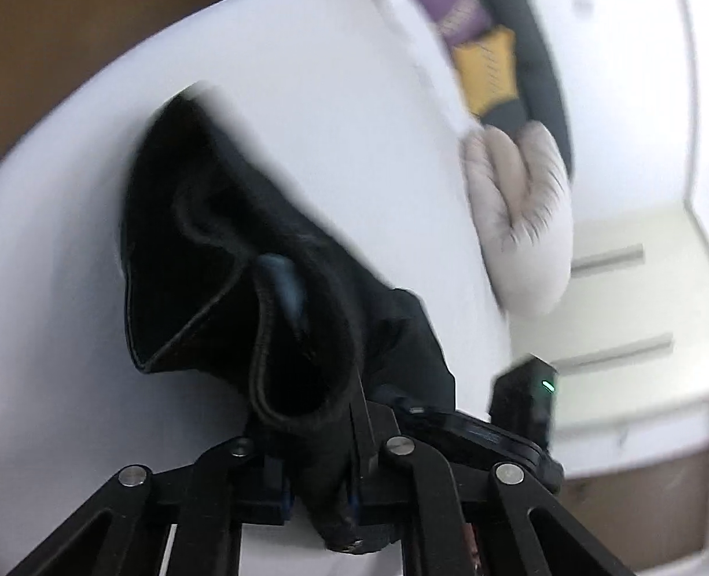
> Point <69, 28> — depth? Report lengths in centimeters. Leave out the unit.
55.4
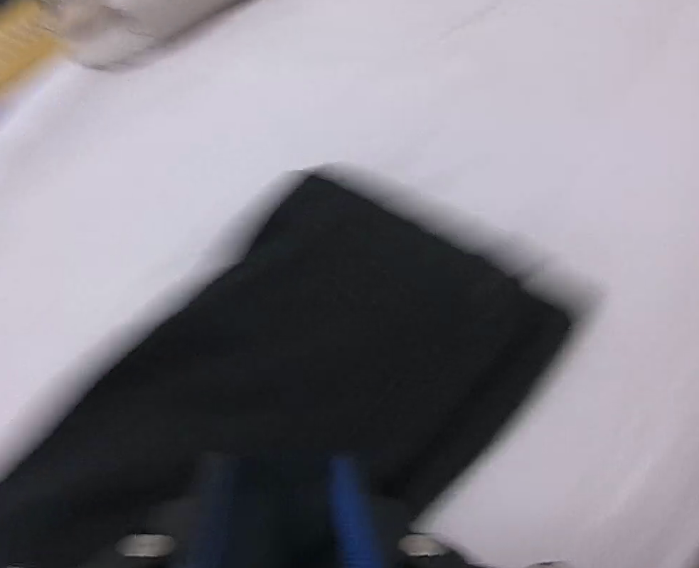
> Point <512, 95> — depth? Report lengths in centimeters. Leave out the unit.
30.2
